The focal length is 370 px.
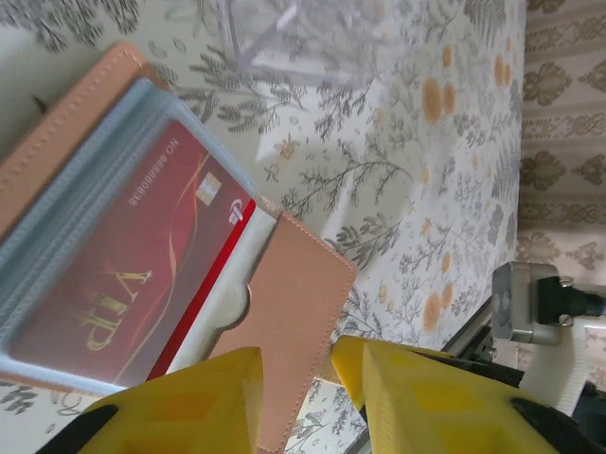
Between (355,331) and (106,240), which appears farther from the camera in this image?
(355,331)

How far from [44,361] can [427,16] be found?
13.69 inches

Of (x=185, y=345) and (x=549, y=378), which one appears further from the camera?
(x=549, y=378)

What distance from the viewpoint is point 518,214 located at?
65.8cm

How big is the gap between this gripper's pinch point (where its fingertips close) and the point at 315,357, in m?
0.112

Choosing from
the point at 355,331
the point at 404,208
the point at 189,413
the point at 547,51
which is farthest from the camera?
the point at 547,51

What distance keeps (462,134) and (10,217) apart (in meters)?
0.398

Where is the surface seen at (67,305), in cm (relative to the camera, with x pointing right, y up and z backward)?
(-6.7, -2.2, -10.3)

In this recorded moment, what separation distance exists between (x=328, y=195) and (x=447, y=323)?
25.9 centimetres

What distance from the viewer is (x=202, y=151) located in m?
0.134

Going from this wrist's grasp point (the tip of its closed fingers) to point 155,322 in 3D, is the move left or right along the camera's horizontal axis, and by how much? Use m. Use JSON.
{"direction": "left", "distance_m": 0.055}

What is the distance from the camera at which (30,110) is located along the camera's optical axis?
0.114 m

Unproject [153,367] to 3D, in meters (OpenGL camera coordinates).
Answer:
(-0.055, -0.050, -0.132)

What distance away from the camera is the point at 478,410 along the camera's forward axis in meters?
0.061

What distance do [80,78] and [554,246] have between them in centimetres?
71.7

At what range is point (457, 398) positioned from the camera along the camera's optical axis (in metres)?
0.070

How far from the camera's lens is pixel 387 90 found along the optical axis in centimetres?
27.3

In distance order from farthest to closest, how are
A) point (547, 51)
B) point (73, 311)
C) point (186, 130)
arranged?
point (547, 51)
point (186, 130)
point (73, 311)

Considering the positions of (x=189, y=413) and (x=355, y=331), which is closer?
(x=189, y=413)

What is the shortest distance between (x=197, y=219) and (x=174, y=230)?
0.010 meters

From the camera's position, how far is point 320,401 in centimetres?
24.0

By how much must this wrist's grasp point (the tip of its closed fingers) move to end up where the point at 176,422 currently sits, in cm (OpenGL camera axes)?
(-2.3, 0.3, 3.5)

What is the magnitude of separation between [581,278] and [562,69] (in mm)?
341

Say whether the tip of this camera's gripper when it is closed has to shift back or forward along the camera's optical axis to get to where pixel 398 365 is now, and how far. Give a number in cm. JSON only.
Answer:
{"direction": "back", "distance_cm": 1.7}

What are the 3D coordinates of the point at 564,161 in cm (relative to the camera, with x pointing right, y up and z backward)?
(42.2, 10.8, -59.5)

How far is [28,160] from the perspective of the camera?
105 millimetres

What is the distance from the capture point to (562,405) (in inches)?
6.43
